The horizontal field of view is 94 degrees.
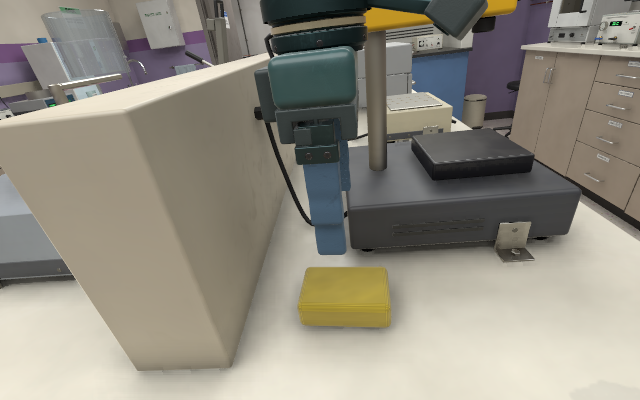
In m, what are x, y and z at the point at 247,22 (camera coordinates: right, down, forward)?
(-1.365, -3.342, 5.656)

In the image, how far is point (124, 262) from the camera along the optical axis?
0.699 ft

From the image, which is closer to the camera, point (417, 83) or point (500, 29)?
point (417, 83)

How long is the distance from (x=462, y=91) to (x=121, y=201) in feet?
11.532

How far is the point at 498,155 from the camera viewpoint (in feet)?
1.206

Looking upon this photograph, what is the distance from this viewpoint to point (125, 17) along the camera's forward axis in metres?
3.506

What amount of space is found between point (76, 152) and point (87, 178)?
17 mm

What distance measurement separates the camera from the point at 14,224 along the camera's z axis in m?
0.363

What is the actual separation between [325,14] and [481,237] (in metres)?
0.308

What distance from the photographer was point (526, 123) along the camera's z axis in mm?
2582

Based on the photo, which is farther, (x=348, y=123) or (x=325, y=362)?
(x=325, y=362)

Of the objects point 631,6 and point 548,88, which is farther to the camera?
point 548,88

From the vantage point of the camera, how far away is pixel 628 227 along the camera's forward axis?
177.7cm

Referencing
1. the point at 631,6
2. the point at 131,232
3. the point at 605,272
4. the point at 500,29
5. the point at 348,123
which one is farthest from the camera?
the point at 500,29

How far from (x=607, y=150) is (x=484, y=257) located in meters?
2.153

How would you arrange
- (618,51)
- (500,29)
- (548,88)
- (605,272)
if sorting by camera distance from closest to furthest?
(605,272)
(618,51)
(548,88)
(500,29)

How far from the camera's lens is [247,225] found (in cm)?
34.1

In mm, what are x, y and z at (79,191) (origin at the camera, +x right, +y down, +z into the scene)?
(-149, -5, 187)

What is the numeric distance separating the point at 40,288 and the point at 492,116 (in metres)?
4.508

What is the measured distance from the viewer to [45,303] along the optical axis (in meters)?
0.376

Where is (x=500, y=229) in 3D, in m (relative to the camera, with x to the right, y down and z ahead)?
(0.210, 0.034, 0.349)

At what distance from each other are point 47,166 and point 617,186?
2.488 meters

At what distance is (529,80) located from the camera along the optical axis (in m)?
2.493
